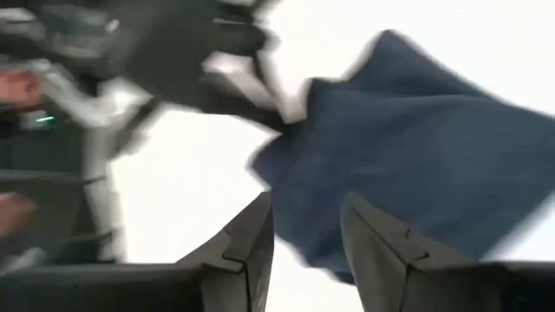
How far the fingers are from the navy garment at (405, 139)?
Around 13.1 cm, I'd say.
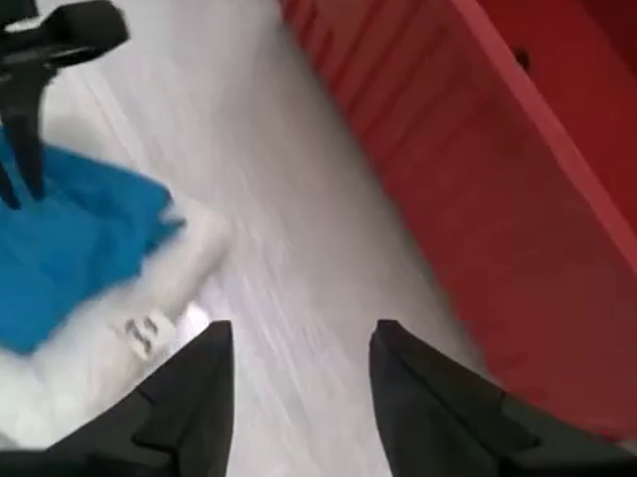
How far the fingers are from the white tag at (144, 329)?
Around 35.4 cm, I'd say.
